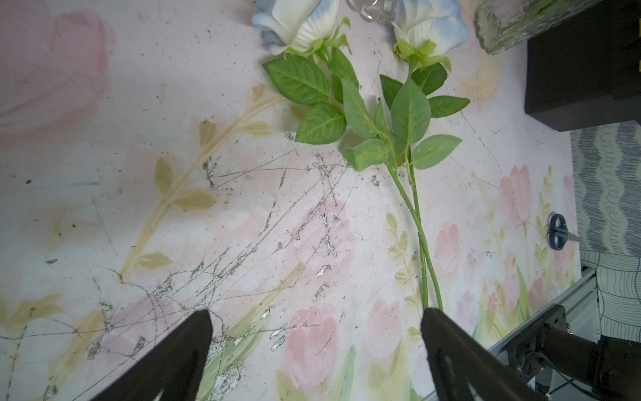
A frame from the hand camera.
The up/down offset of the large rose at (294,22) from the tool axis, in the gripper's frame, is 4.8 inches up.
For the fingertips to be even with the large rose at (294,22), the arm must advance 5.9 inches.
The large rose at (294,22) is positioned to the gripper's left.
